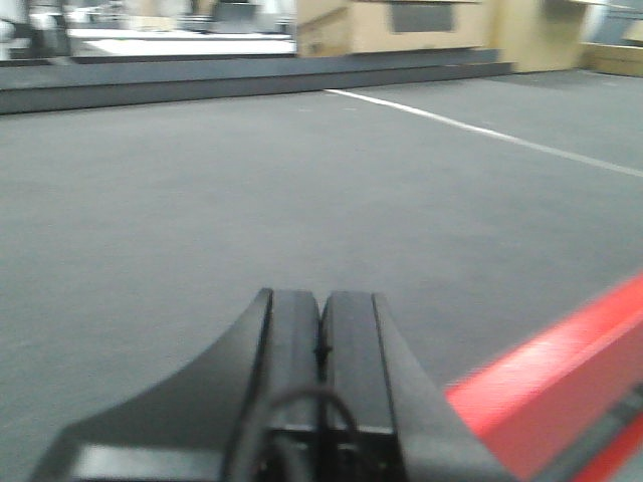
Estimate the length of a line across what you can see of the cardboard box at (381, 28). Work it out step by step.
Actual size ≈ 59.9 cm
Edges: (297, 28), (487, 28)
Apparent size = 487 − 297 = 190 px
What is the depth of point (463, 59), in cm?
148.7
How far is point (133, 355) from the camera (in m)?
0.321
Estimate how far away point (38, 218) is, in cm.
51.9
